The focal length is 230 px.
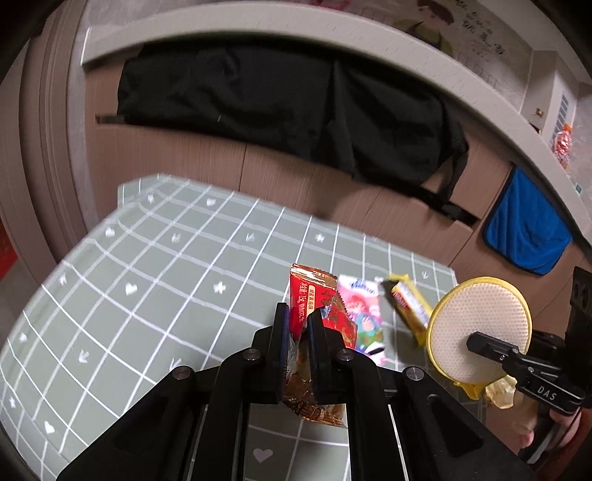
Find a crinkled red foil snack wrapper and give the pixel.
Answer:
[336, 321]

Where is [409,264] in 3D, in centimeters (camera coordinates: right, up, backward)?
(19.1, -2.4, -35.5)

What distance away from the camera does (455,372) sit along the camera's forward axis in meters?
0.156

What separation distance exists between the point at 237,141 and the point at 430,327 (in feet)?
1.222

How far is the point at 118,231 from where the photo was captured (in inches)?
9.80

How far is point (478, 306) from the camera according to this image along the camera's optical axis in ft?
0.479

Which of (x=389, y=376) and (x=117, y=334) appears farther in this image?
(x=117, y=334)

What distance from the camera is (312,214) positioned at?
39.4cm

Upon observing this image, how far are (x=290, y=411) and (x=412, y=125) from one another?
0.368m

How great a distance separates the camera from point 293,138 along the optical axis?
30.2cm

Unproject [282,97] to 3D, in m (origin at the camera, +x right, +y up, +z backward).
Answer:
(-0.020, 0.213, -0.265)

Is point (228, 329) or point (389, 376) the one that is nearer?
point (389, 376)

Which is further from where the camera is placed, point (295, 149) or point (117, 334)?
point (295, 149)

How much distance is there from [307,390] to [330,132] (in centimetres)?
28.1

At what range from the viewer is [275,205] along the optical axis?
1.262ft

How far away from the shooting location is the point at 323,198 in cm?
37.2

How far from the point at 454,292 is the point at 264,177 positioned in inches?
12.81

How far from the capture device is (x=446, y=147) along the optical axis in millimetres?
256
